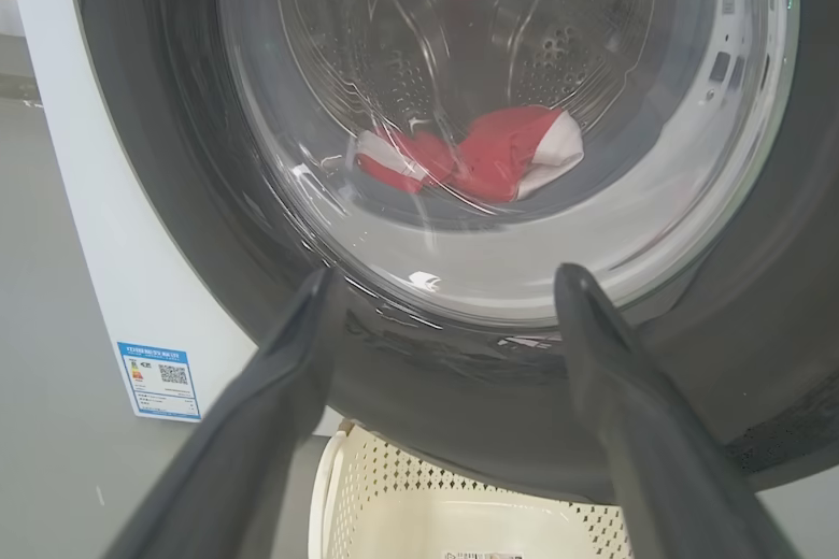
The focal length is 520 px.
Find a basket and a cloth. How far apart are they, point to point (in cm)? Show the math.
Basket: at (417, 531), depth ≈ 54.0 cm
Cloth: at (522, 144), depth ≈ 44.9 cm
Offset in the image plane ≈ 39.8 cm
Depth offset = 54.0 − 44.9 = 9.1 cm
Straight-line distance = √(offset in the image plane² + depth offset²) = √(39.8² + 9.1²) = 40.8 cm
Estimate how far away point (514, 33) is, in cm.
40.8
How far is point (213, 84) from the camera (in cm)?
35.8
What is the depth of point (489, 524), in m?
0.556
